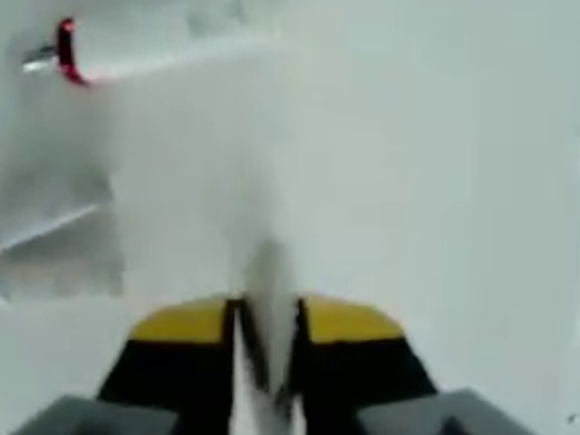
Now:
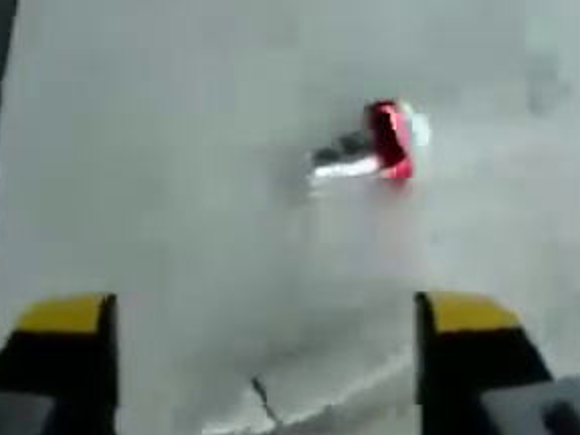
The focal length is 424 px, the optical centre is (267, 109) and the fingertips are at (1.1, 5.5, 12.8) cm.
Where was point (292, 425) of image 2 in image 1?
[9, 252]
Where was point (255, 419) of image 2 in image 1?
out of view
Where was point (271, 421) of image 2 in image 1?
out of view
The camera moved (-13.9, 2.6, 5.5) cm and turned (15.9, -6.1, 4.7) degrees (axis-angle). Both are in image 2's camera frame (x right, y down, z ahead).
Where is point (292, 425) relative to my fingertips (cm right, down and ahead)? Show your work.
Match in image 1: (9, 252)
Lens distortion: too large to triangulate
Estimated depth ≈ 14.4 cm
Right of the camera ≈ 1.0 cm
Down from the camera ≈ 13.5 cm
From the fingertips = (right, down, depth) − fingertips = (1.0, 13.5, 14.4) − (1.1, 5.5, 12.8) = (-0.1, 8.0, 1.6) cm
Would closing now pinch that exact spot? no
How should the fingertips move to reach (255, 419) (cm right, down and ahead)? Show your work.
Match in image 1: out of view, so can't triangulate
Estimated depth ≈ 14.4 cm
Right of the camera ≈ -0.5 cm
Down from the camera ≈ 13.1 cm
From the fingertips = (right, down, depth) − fingertips = (-0.5, 13.1, 14.4) − (1.1, 5.5, 12.8) = (-1.6, 7.6, 1.6) cm
Would closing now pinch that exact spot? no
